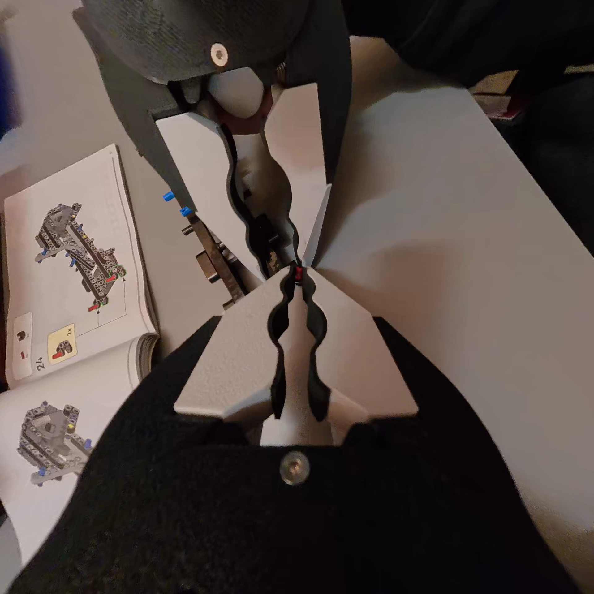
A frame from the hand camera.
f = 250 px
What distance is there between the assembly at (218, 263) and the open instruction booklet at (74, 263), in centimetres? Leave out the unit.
14.8

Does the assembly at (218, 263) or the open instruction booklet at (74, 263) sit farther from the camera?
open instruction booklet

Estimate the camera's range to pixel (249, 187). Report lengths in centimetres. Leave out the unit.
20.5

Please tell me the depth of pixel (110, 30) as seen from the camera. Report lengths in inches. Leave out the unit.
3.2

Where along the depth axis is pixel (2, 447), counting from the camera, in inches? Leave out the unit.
6.4

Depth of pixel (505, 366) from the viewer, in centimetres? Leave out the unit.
14.7

